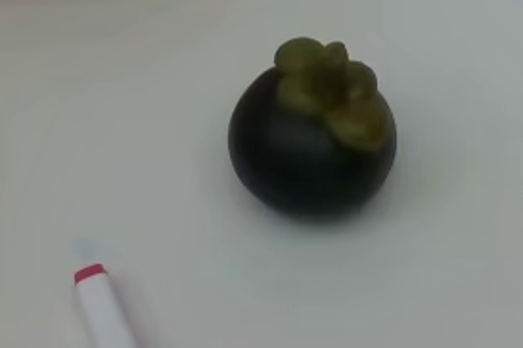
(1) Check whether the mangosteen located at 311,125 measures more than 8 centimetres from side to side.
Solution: no
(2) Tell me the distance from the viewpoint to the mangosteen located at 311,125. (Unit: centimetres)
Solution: 40.3 centimetres
